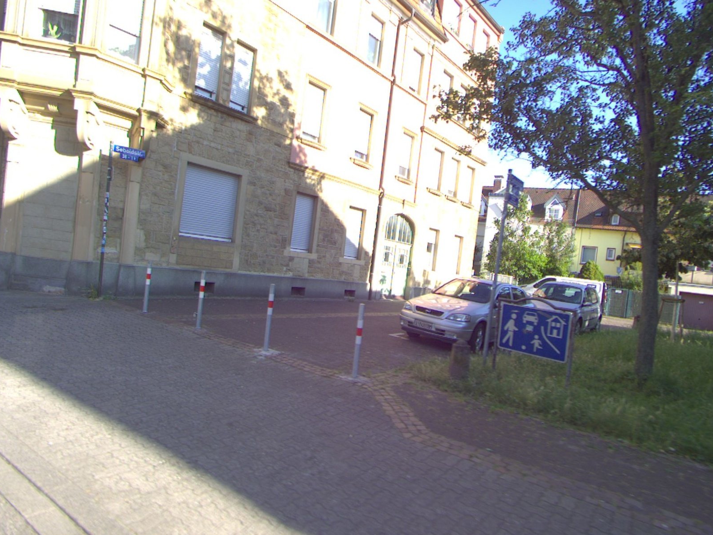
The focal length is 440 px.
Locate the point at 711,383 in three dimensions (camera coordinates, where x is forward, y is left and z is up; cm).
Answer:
(762, -641, -202)

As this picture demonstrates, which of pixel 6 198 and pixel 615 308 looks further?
pixel 615 308

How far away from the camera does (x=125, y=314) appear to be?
8776mm

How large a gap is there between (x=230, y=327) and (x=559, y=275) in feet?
77.6

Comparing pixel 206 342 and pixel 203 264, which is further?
pixel 203 264

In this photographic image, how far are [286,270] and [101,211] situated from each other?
5313 mm

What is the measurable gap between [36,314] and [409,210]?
13.2 metres

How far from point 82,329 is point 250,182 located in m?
6.39

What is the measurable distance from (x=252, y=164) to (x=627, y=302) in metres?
28.7

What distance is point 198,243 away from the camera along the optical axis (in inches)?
461

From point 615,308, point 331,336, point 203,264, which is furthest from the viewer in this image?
point 615,308

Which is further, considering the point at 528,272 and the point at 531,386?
the point at 528,272

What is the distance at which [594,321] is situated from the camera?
1427 cm

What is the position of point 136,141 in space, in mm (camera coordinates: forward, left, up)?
(10083, 4883, 2687)

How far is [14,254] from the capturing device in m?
9.64

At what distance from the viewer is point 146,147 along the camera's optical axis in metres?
10.1

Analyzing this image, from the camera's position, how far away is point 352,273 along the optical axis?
16047 millimetres

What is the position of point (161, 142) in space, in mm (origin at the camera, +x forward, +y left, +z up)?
(10751, 4631, 2851)

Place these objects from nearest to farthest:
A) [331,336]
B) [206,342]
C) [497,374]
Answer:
[497,374] < [206,342] < [331,336]

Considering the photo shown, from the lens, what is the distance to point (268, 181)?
1304 centimetres

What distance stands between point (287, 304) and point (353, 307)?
232cm

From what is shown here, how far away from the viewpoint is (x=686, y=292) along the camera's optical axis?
968 inches

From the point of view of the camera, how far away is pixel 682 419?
5.49 metres
